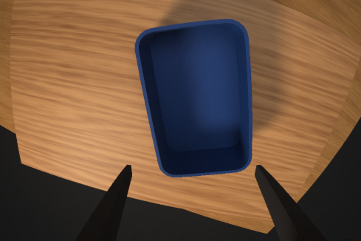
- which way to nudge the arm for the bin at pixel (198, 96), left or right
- Right.
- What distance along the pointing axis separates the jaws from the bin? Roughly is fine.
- 15 cm.
